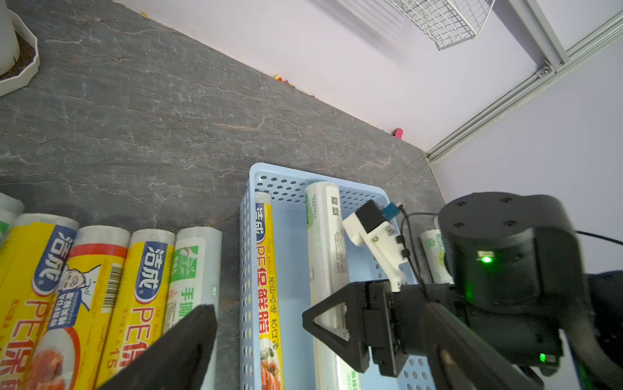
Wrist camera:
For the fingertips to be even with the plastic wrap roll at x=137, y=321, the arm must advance 59 millimetres.
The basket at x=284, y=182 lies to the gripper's left.
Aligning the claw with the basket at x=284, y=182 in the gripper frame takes 41 millimetres left and 40 millimetres down.
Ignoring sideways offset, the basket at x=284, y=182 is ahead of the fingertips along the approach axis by 220 millimetres.
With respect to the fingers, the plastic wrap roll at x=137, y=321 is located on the left.
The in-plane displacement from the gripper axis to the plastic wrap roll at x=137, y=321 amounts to 152 millimetres left and 91 millimetres down.
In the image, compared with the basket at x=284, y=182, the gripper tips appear lower.
